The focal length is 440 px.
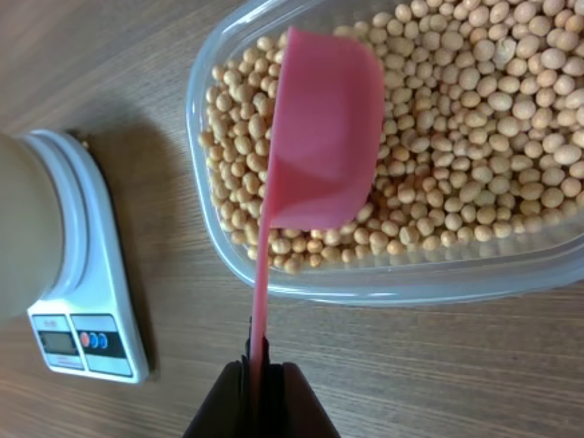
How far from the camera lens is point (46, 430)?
1.533ft

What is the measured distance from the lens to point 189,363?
31.8 cm

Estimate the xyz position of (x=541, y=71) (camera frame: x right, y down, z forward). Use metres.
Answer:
(0.080, -0.048, 0.146)

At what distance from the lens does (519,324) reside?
19.6cm

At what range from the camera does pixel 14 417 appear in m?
0.514

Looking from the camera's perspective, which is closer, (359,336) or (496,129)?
(496,129)

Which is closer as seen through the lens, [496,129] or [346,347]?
[496,129]

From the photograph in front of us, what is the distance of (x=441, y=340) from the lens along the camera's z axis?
0.705 ft

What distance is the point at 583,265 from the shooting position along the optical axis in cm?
11.8

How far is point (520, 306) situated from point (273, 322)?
13.7cm

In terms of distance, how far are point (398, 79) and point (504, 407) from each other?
6.09 inches

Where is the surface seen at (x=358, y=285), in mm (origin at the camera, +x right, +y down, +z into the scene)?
(23, 24, 155)

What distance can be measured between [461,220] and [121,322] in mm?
266

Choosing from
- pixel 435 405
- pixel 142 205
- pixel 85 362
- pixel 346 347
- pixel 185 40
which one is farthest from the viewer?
pixel 85 362

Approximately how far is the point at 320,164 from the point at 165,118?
19.3 centimetres

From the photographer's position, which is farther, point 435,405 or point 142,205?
point 142,205

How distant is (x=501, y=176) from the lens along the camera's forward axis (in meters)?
0.158

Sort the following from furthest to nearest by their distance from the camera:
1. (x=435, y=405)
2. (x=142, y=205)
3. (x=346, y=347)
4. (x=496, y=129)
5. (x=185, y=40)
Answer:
1. (x=142, y=205)
2. (x=185, y=40)
3. (x=346, y=347)
4. (x=435, y=405)
5. (x=496, y=129)

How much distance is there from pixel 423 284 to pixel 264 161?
0.250ft

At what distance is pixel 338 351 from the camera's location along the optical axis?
24.7 cm

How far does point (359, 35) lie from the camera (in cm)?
16.9

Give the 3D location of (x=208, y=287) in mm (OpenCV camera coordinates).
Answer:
(-58, 47, 297)

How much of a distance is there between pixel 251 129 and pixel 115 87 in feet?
0.666
